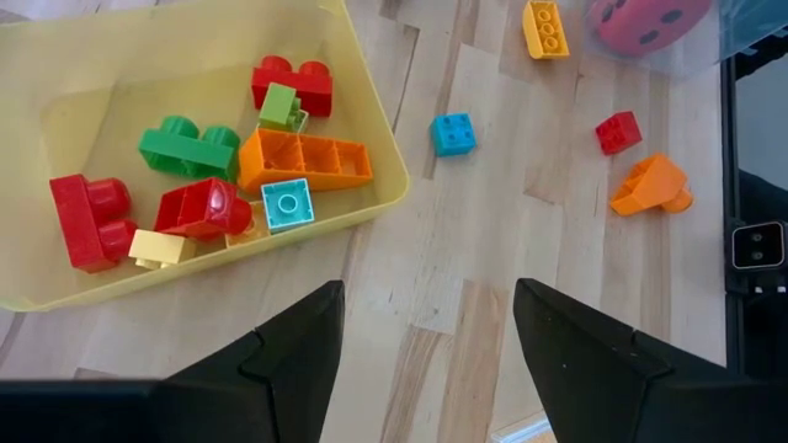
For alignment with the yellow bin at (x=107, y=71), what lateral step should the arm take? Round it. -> Just about 10 inches to the left.
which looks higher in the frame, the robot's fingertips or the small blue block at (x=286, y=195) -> The small blue block at (x=286, y=195) is higher in the frame.
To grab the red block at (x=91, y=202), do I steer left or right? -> Confirmed: left.
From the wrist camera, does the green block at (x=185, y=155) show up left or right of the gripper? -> Left, judging by the image.
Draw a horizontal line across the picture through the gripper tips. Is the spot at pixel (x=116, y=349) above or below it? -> In the picture, the spot at pixel (x=116, y=349) is below the gripper tips.
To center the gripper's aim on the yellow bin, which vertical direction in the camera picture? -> Up.
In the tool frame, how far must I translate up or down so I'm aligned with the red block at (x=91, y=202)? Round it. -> The TCP, moving up or down in gripper coordinates to center on the red block at (x=91, y=202), needs to go 1 inch down.
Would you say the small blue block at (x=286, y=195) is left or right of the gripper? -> I'd say left.
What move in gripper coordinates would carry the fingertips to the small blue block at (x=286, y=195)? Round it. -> It's 4 inches to the left, 1 inch down and 7 inches forward.
